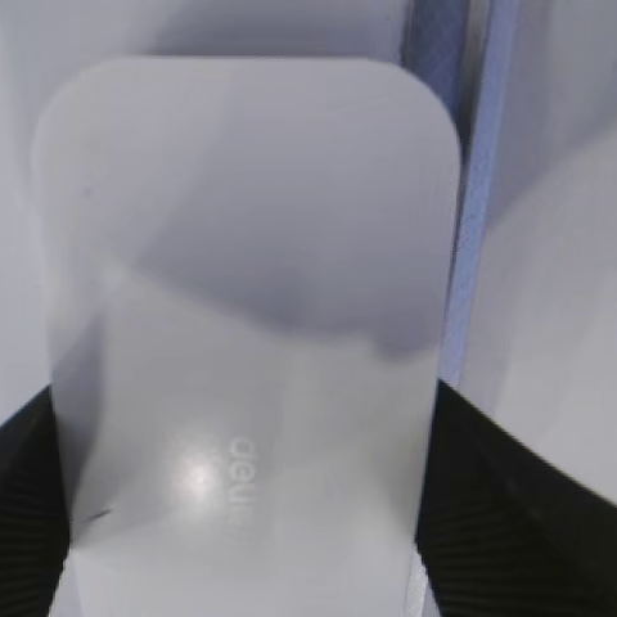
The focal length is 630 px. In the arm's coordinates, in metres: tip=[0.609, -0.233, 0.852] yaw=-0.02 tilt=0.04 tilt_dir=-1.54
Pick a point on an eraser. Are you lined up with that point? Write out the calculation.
Eraser: at (244, 257)
Where the gripper would land: (241, 417)
Gap right in the picture: about 0.000 m
Gap up in the picture: about 0.040 m
Picture right, in the arm's axes = (cos(yaw), sin(yaw)) = (cos(-0.02), sin(-0.02)) = (1.000, -0.020)
Picture up, in the arm's axes = (-sin(yaw), cos(yaw)) = (0.020, 1.000)
Move = gap right * picture right + gap up * picture up = 0.000 * (1.000, -0.020) + 0.040 * (0.020, 1.000) = (0.001, 0.040) m
Target = tip + move = (0.609, -0.233) + (0.001, 0.040) = (0.610, -0.193) m
Distance to move = sqrt(0.001^2 + 0.040^2) = 0.040 m
Lined up (within 0.02 m)? 0.040 >= 0.02, so no
